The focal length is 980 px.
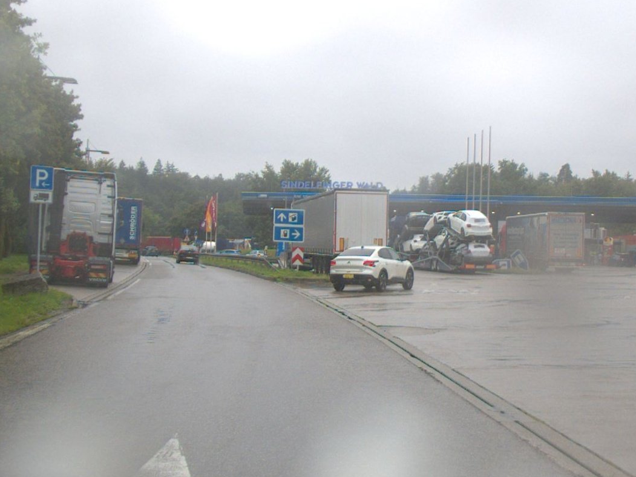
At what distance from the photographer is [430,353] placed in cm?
1483

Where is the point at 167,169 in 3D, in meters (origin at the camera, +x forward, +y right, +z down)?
(62.78, -9.53, -4.19)

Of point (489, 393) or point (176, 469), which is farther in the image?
point (489, 393)

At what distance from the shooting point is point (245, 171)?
47.5 m

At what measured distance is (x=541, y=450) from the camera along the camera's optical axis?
24.9 ft

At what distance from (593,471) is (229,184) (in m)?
41.4

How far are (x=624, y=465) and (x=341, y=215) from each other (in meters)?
38.1

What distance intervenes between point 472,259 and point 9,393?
160 feet

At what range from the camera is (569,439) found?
7834 mm

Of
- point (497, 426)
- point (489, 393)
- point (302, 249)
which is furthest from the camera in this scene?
point (302, 249)

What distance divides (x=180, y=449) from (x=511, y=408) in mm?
3581

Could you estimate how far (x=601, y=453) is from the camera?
7.35 meters

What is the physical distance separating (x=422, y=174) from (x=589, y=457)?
38.2 m

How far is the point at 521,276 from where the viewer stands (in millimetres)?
62986

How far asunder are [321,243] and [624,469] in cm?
3807

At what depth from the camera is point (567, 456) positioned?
7.33 meters

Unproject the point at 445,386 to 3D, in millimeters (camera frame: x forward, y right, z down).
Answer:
(10980, 1444, 1596)

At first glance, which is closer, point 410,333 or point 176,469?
point 176,469

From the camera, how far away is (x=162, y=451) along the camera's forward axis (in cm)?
730

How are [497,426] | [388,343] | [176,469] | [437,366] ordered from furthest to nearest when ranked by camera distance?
[388,343], [437,366], [497,426], [176,469]

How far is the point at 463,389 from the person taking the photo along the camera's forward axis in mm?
10738

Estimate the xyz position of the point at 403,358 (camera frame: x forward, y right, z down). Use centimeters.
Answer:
(1391, 123, 163)

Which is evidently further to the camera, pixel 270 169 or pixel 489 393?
pixel 270 169
